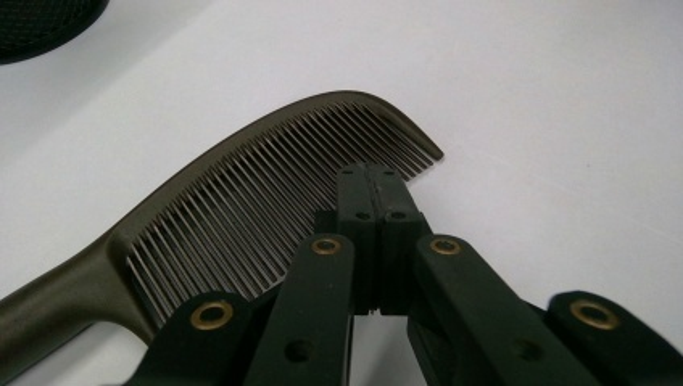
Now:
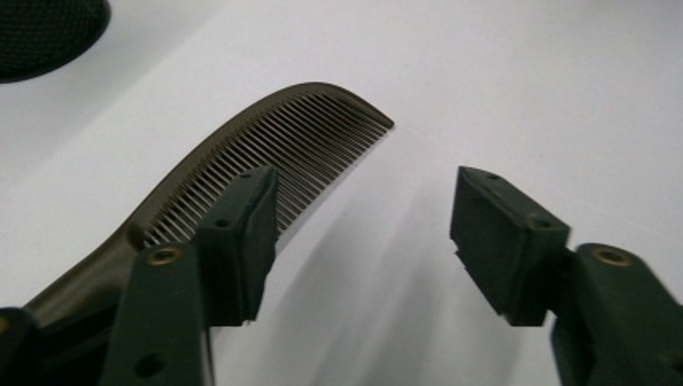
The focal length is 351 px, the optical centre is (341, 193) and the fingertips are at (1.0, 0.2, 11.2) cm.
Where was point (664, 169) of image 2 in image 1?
out of view
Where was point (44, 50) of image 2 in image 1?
[33, 30]
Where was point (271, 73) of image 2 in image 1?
[279, 61]
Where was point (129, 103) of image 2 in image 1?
[122, 90]
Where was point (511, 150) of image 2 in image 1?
[552, 158]
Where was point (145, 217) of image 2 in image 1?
[133, 228]
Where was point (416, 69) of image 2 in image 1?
[442, 62]
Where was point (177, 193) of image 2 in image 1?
[175, 204]
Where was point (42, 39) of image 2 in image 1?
[32, 18]
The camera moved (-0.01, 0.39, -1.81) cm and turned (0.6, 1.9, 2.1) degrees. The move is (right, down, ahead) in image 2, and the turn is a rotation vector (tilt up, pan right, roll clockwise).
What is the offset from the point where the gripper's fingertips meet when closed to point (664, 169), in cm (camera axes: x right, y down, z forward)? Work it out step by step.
Same point in image 1: out of view, so can't triangulate
Depth ≈ 13.6 cm
Right of the camera ≈ 12.7 cm
Down from the camera ≈ -0.9 cm
From the fingertips = (right, down, depth) - fingertips = (12.7, -0.9, 13.6) - (1.0, 0.2, 11.2) = (11.7, -1.1, 2.4) cm
Between the fingers? no
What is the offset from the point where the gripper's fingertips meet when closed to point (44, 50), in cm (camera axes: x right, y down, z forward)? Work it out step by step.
Same point in image 1: (33, 30)
Lens distortion: small
Without the rotation = (33, 30) rotated by (-0.6, -1.9, -2.1) degrees = (7, 41)
Disparity in x = 7 - 44 = -37 px
Pixels from centre = 7 - 341 = -334 px
Depth = (focal length * move right - pixels from centre * move ahead) / disparity = (351 * (-0.01) - (-334) * (-1.81)) / (-37) = (-3.51 - 604.54) / (-37) = -608.05 / (-37) = 16.4 cm
Right of the camera ≈ -14.0 cm
Down from the camera ≈ -6.8 cm
From the fingertips = (right, down, depth) - fingertips = (-14.0, -6.8, 16.4) - (1.0, 0.2, 11.2) = (-15.0, -7.0, 5.2) cm
Between the fingers? no
